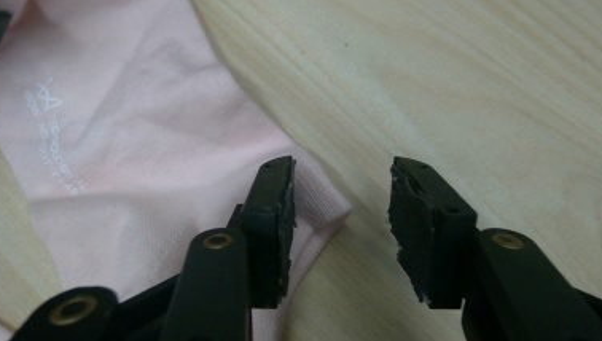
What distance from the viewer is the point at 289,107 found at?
124 mm

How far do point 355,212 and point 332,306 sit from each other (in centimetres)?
3.1

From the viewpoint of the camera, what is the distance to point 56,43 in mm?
132

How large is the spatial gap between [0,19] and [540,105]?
0.614ft

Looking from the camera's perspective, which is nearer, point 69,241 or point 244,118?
point 69,241

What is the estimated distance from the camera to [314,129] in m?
0.123

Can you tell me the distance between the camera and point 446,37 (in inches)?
5.03

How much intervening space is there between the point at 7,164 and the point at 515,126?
0.180 m

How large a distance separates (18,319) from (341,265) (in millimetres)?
105

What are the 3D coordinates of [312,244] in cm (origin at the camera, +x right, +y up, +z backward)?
(0.4, -2.5, -11.5)

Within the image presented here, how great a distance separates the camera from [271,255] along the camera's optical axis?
0.071 meters

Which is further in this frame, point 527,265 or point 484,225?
point 484,225

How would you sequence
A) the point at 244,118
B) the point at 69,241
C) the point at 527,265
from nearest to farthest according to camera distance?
the point at 527,265
the point at 69,241
the point at 244,118

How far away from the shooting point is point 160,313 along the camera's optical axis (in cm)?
6.3

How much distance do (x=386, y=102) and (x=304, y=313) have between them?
7.7 cm

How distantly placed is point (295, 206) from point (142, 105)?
6.6 cm

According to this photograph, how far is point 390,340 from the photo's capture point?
10.9cm

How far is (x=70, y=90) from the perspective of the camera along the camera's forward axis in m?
0.128

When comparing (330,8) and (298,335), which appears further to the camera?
(330,8)

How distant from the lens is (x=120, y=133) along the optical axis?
0.124 metres

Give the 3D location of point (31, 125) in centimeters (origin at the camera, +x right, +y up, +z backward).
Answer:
(-9.6, 1.6, -12.6)

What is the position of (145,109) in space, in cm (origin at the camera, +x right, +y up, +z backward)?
(-5.5, 2.2, -12.5)

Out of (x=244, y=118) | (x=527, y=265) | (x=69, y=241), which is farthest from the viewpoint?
(x=244, y=118)
